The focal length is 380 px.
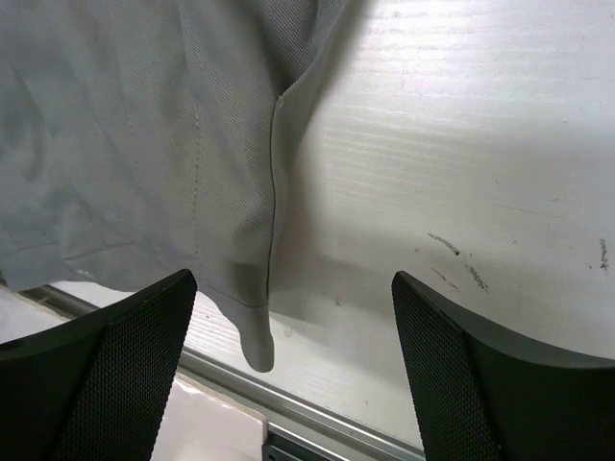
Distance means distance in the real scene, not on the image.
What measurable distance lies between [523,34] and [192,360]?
0.983ft

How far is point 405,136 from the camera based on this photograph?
0.158m

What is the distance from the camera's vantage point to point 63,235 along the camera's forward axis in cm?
28.0

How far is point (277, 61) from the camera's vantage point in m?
0.153

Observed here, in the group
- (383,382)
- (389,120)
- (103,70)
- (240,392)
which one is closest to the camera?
(389,120)

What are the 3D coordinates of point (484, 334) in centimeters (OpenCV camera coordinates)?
(4.0, 2.2, 8.4)

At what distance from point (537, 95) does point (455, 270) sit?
3.09 inches

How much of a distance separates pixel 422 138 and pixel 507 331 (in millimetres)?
92

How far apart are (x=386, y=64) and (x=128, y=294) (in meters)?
0.264

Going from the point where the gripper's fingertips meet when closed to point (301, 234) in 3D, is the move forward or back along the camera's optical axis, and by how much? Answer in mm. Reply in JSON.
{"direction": "forward", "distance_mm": 53}

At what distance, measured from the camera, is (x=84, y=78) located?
202 mm

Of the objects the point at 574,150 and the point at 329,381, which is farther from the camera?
the point at 329,381

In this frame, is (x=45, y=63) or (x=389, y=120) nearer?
(x=389, y=120)

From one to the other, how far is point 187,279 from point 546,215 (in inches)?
5.54

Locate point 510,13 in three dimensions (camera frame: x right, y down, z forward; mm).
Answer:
(69, -75, 126)

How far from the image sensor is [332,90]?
16.3 centimetres

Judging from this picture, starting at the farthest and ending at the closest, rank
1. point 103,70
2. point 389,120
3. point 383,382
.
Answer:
point 383,382
point 103,70
point 389,120

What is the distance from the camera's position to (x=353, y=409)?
242 millimetres

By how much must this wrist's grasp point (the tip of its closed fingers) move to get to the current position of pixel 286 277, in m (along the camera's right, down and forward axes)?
(-0.006, 0.007, 0.071)

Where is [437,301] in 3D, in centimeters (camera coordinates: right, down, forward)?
(3.8, 1.9, 10.9)

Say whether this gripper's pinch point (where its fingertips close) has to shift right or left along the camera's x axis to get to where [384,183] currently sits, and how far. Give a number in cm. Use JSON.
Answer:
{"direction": "right", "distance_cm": 4.1}

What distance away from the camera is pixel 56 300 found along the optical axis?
1.232ft

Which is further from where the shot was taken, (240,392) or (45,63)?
(240,392)

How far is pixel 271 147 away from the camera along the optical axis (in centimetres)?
16.9

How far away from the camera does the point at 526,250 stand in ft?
0.508

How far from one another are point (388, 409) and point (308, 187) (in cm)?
14.4

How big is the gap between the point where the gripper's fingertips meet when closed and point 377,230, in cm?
5.5
